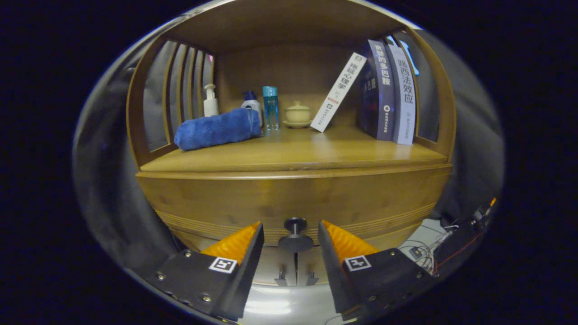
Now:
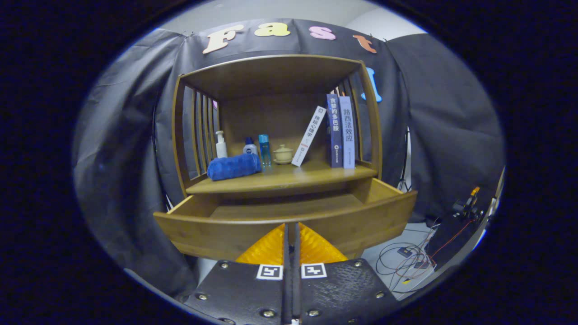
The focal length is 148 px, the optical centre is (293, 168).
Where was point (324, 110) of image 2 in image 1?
[364, 58]
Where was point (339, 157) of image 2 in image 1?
[390, 124]
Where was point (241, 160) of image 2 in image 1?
[227, 117]
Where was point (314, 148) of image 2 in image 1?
[340, 111]
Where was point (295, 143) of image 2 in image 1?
[316, 101]
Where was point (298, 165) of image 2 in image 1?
[320, 130]
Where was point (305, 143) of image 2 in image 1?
[333, 97]
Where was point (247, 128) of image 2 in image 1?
[250, 83]
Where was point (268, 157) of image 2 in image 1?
[275, 118]
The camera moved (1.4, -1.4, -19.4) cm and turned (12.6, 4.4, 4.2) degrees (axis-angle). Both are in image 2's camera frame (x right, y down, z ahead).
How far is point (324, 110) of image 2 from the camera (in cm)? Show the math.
In image 1: (364, 58)
Lens distortion: too large to triangulate
Estimated depth: about 47.3 cm
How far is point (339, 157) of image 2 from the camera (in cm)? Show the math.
In image 1: (390, 124)
Lens distortion: too large to triangulate
Estimated depth: about 45.4 cm
